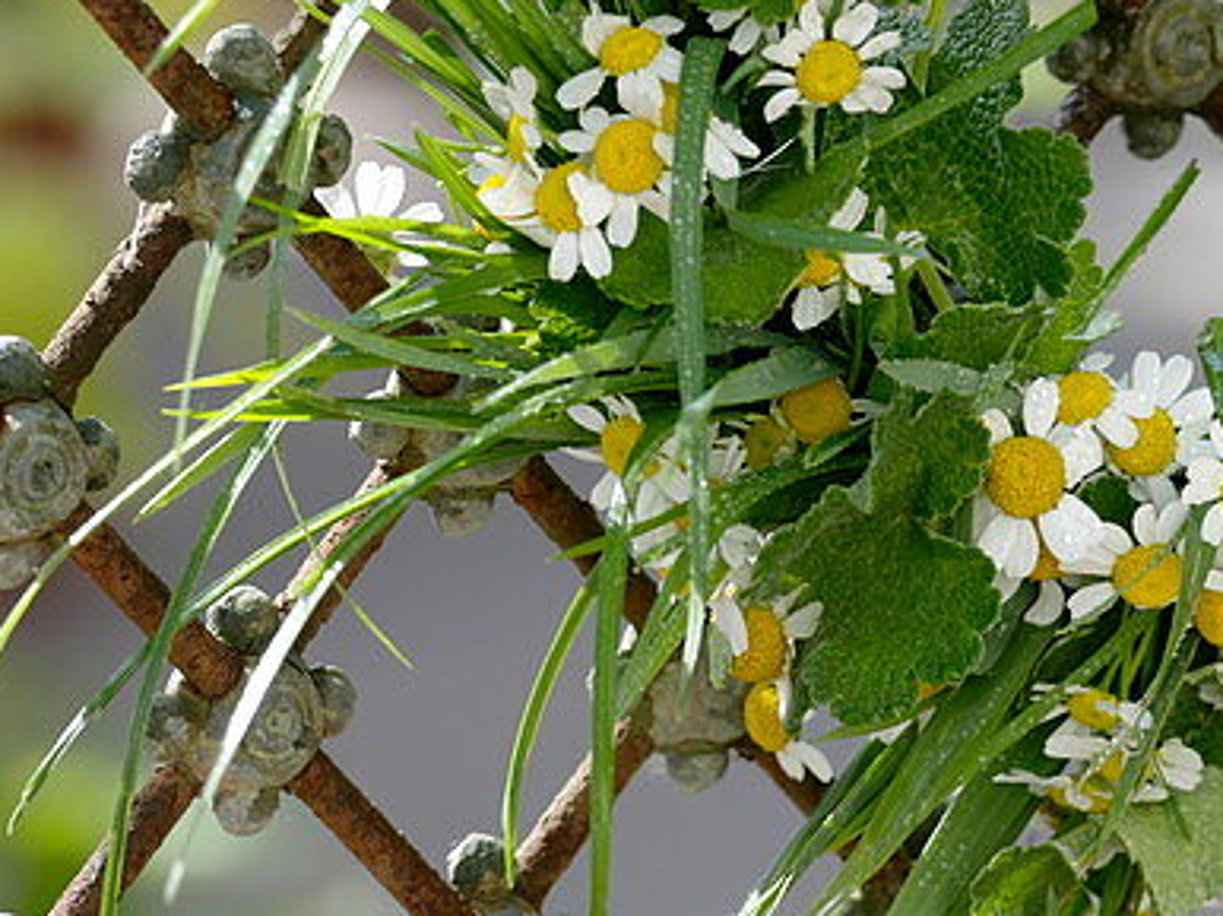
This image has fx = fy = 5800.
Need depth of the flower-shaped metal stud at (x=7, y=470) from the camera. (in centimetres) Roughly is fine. Its depth is about 86 centimetres.
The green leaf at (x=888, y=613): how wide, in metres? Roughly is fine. Roughly 0.03 metres.
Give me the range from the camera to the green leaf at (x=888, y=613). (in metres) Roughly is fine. Roughly 0.86 metres from the viewpoint.
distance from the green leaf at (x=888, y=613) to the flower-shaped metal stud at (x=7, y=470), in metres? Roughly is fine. Straight line: 0.13 metres.
